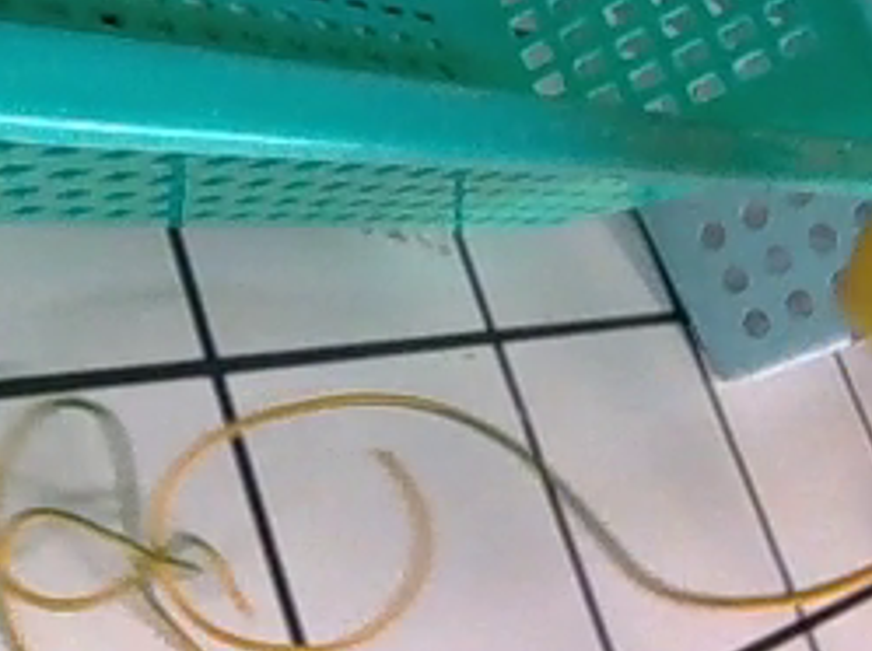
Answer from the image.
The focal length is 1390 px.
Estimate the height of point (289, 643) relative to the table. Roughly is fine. 0 in
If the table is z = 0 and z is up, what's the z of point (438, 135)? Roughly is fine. 4 in
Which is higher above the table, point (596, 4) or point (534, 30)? point (596, 4)
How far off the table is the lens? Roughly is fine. 8 in
